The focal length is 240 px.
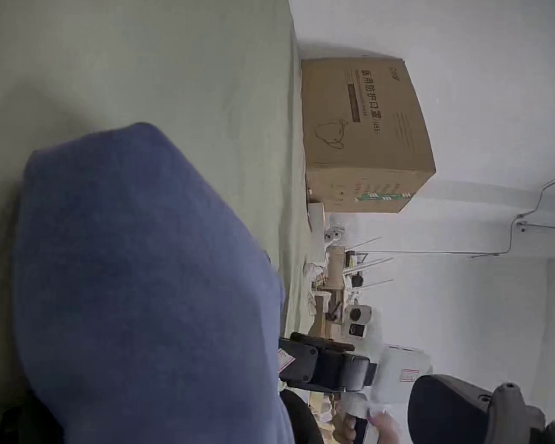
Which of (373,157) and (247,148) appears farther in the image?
(373,157)

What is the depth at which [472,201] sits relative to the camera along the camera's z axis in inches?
87.72

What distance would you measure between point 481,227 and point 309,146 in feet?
11.57

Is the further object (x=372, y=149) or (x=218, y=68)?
(x=372, y=149)

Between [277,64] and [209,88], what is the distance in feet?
0.98

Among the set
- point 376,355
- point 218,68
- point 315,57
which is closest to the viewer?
point 218,68

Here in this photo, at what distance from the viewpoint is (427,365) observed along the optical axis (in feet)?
0.69

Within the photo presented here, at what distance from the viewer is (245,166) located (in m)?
0.21

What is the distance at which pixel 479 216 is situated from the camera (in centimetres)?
262.2

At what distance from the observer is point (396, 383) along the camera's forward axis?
199 mm

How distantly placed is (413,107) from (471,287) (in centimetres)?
326.1

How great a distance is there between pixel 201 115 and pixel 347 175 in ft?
2.70

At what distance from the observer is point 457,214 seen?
2.67m

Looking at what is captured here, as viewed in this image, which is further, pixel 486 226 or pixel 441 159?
pixel 486 226

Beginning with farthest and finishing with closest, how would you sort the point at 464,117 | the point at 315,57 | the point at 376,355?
the point at 464,117 > the point at 315,57 > the point at 376,355

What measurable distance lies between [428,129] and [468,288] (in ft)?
8.88

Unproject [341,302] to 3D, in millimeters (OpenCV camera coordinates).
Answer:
(537, 659, 1924)

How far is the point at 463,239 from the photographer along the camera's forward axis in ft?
9.46

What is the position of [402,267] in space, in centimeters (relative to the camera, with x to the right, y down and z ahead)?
(169.6, 56.8, 300.0)

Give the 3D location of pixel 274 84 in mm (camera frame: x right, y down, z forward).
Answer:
(-3, -210, 340)

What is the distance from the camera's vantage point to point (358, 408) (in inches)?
8.10

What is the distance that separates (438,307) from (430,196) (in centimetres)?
160.0

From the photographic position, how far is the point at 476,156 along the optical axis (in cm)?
149.9
